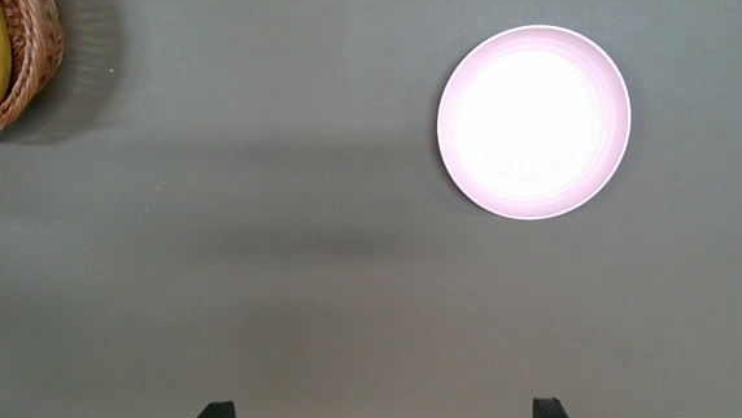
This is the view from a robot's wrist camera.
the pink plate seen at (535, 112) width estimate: 19.7 centimeters.
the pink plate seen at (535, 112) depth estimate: 52.3 centimeters.
